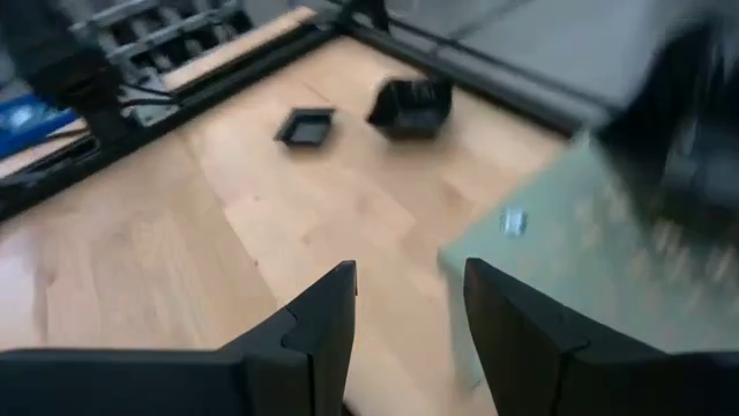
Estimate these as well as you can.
distance from fingertips to the small black square plate at pixel (x=304, y=131) = 36.7 centimeters.
